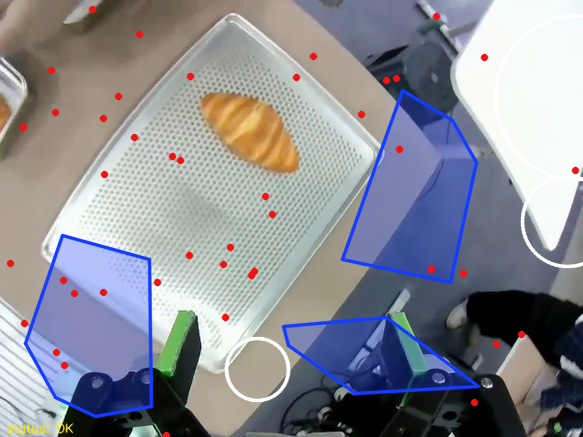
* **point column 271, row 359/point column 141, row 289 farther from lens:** point column 271, row 359
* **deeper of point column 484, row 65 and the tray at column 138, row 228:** point column 484, row 65
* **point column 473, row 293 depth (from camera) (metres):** 1.82
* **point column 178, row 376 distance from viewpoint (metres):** 0.10
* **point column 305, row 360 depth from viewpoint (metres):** 1.53
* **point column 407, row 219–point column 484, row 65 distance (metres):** 1.11
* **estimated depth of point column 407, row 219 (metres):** 1.59
